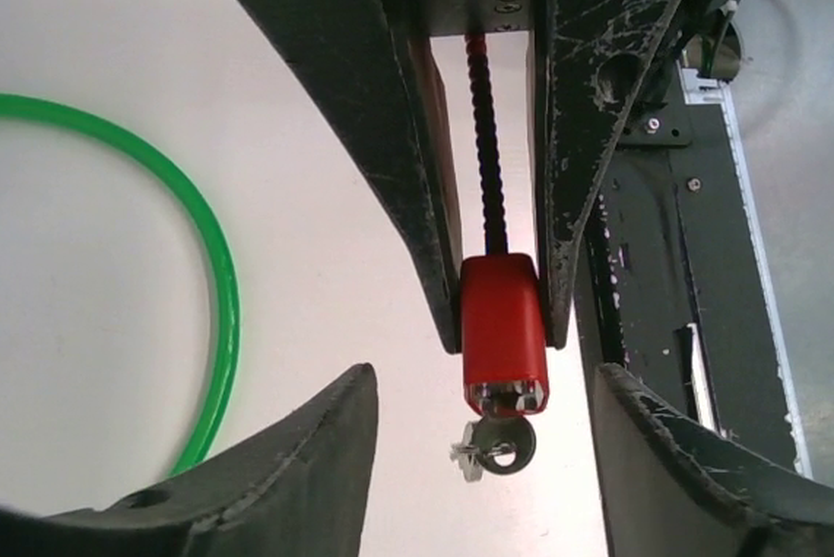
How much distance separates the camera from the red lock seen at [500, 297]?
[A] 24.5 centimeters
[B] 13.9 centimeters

[B] 13.9 centimeters

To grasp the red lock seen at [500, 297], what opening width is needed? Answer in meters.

0.017 meters.

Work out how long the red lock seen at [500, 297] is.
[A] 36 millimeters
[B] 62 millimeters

[A] 36 millimeters

